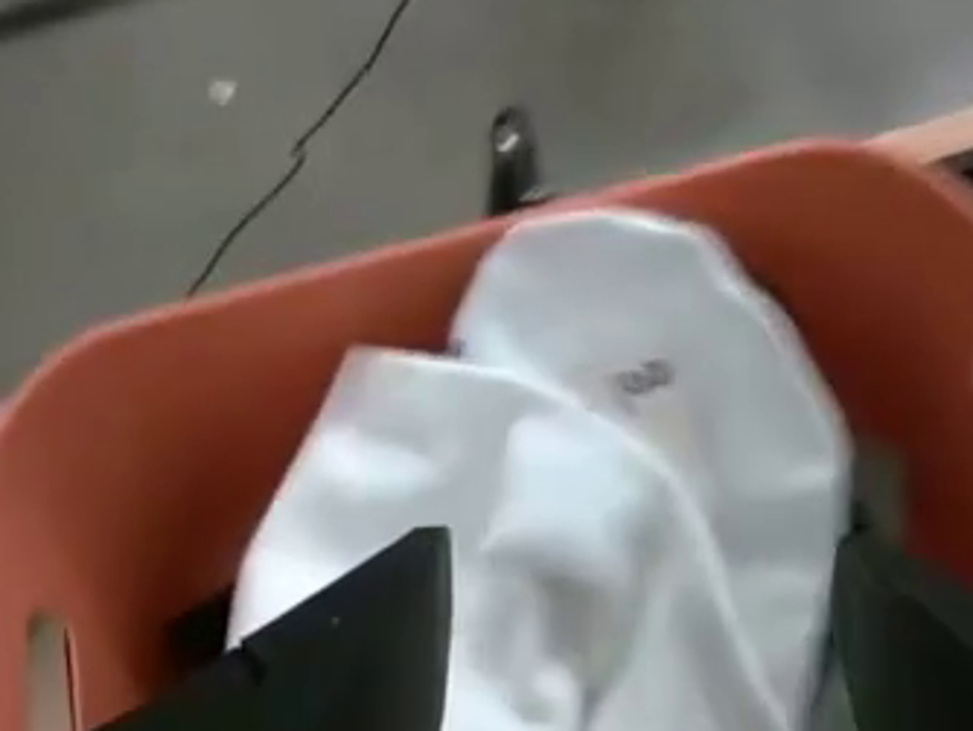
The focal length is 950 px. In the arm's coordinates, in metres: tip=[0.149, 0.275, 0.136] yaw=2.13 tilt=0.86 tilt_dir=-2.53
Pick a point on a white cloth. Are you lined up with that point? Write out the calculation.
White cloth: at (613, 537)
Going straight down, the gripper lands at: (643, 714)
Error right in the image ≈ -0.004 m
Error up in the image ≈ 0.029 m
Image right, in the arm's axes = (cos(yaw), sin(yaw)) = (cos(2.13), sin(2.13)) = (-0.531, 0.848)
Image up, in the arm's axes = (-sin(yaw), cos(yaw)) = (-0.848, -0.531)
Move = error right × image right + error up × image up = -0.004 × (-0.531, 0.848) + 0.029 × (-0.848, -0.531) = (-0.022, -0.019) m
New position = tip + move = (0.149, 0.275) + (-0.022, -0.019) = (0.127, 0.256) m
Length of the move = √((-0.022)² + (-0.019)²) = 0.029 m
Lined up (within 0.02 m)? 0.029 ≥ 0.02, so no
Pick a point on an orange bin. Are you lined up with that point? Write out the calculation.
Orange bin: at (147, 449)
Going straight down, the gripper lands at: (643, 714)
Error right in the image ≈ -0.102 m
Error up in the image ≈ 0.057 m
Image right, in the arm's axes = (cos(yaw), sin(yaw)) = (cos(2.13), sin(2.13)) = (-0.531, 0.848)
Image up, in the arm's axes = (-sin(yaw), cos(yaw)) = (-0.848, -0.531)
Move = error right × image right + error up × image up = -0.102 × (-0.531, 0.848) + 0.057 × (-0.848, -0.531) = (0.006, -0.117) m
New position = tip + move = (0.149, 0.275) + (0.006, -0.117) = (0.155, 0.158) m
Length of the move = √(0.006² + (-0.117)²) = 0.117 m
Lined up (within 0.02 m)? 0.117 ≥ 0.02, so no
